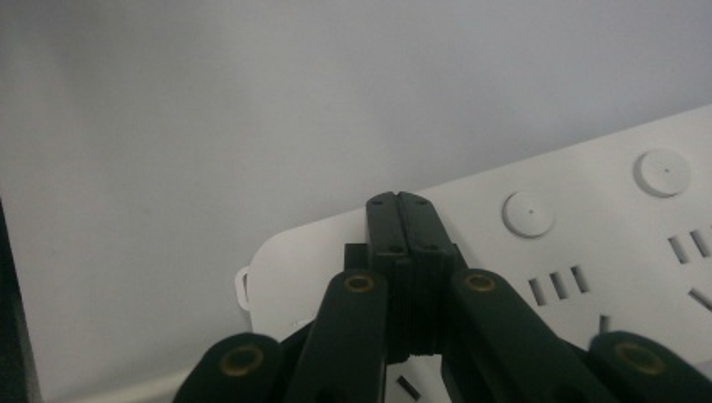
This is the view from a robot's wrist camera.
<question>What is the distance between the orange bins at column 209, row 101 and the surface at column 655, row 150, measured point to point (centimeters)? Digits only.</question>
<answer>orange bins not found</answer>
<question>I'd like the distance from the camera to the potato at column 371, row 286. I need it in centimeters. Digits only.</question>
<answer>not visible</answer>
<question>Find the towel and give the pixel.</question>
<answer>towel not found</answer>
